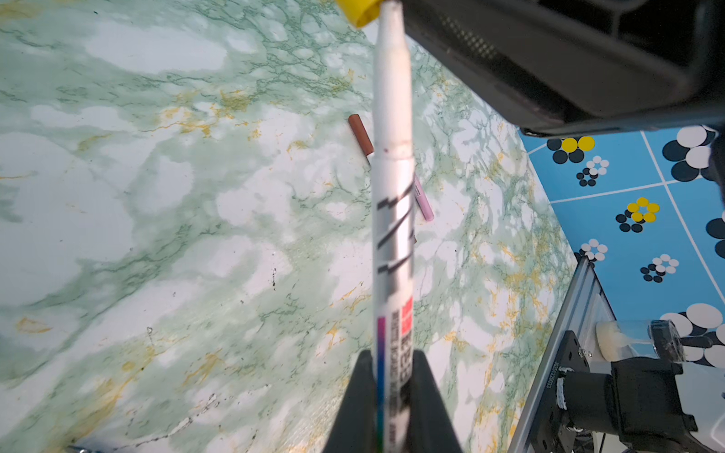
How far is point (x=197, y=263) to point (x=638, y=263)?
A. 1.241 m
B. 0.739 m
B
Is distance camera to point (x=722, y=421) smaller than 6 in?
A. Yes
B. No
B
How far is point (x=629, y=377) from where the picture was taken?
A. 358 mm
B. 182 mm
A
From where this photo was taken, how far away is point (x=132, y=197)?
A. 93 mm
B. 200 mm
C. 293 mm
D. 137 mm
B
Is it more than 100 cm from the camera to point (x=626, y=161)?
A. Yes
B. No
B
